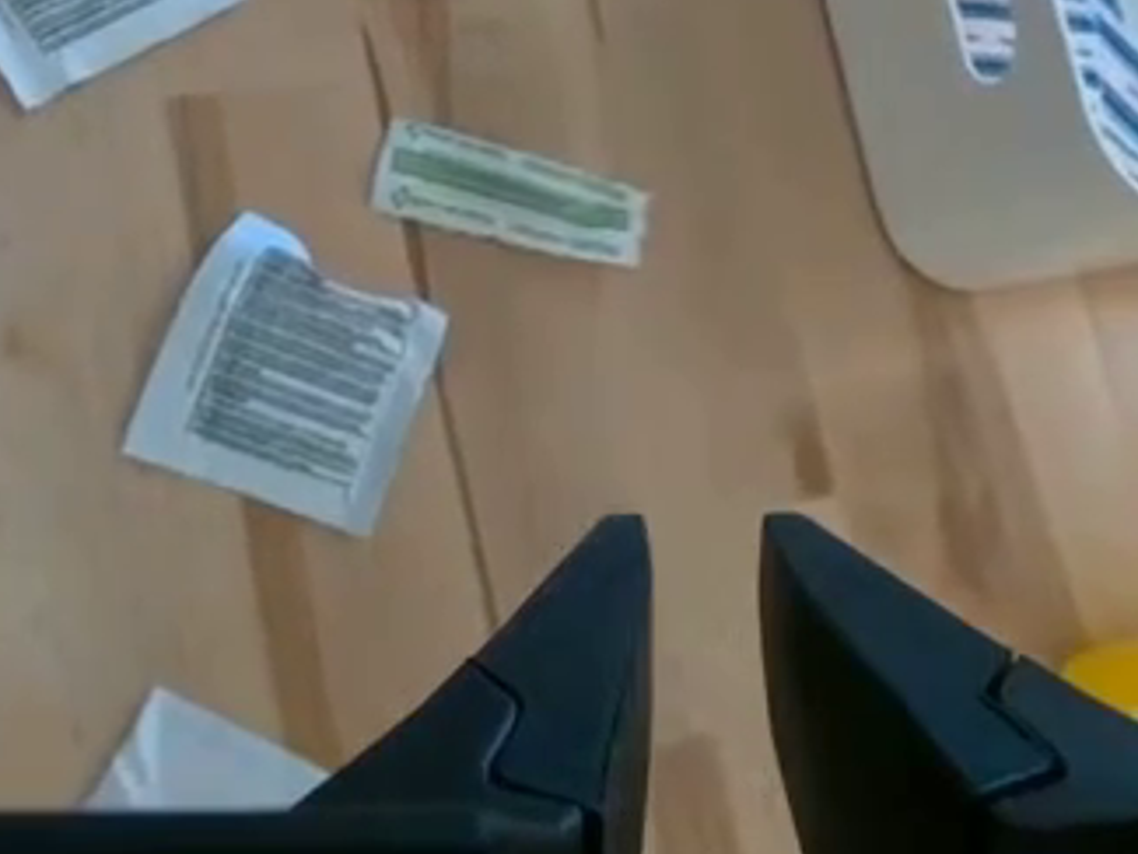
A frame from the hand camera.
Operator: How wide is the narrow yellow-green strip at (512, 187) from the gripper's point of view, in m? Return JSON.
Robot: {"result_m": 0.021}
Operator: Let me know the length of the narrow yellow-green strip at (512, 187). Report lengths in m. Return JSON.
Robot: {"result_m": 0.062}
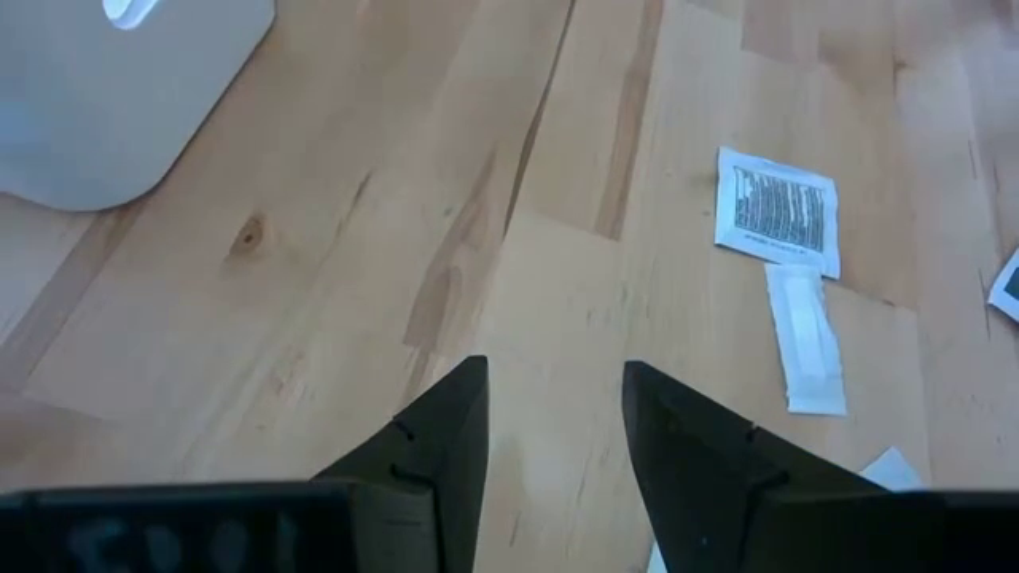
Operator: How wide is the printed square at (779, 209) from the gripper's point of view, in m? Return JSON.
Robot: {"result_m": 0.055}
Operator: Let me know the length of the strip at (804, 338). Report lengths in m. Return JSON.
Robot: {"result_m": 0.060}
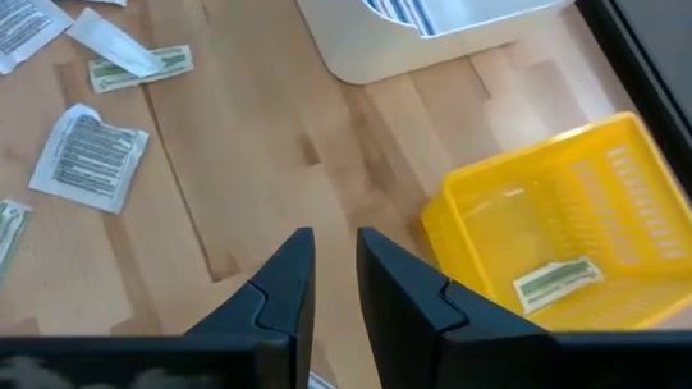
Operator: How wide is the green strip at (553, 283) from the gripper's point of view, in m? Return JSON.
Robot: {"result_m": 0.023}
